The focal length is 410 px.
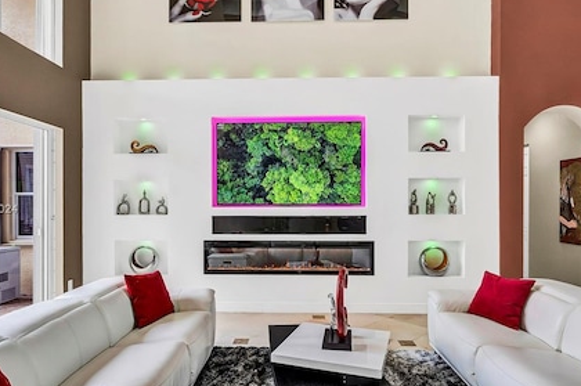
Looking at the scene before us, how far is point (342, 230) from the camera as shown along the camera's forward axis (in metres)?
4.88

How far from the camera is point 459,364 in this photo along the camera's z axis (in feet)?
9.00

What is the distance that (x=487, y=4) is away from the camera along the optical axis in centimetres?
522

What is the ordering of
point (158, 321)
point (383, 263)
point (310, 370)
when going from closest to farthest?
point (310, 370)
point (158, 321)
point (383, 263)

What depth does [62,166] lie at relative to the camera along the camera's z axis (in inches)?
182

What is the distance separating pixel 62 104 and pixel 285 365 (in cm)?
391

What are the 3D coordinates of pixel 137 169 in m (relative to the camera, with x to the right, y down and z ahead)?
(-1.87, -0.28, 5.00)

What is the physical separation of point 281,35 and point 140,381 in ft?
14.7

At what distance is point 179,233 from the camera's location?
16.1ft

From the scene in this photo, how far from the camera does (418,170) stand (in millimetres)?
4899

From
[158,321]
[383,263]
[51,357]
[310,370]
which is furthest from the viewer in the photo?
[383,263]

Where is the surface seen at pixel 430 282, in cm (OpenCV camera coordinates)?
(165, 107, 485)

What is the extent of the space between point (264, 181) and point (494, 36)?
3309mm

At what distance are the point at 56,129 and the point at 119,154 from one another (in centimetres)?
73

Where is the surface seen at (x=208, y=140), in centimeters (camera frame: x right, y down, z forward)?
(-99, -62, 494)

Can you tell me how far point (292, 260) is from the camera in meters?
4.95

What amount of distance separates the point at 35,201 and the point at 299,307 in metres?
3.14

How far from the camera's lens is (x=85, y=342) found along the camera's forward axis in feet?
7.53

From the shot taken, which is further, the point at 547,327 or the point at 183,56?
the point at 183,56

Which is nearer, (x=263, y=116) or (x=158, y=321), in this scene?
(x=158, y=321)

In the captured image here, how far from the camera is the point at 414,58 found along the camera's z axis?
17.3 feet

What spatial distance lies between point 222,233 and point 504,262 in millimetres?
3356

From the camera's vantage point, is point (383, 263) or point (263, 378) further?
point (383, 263)
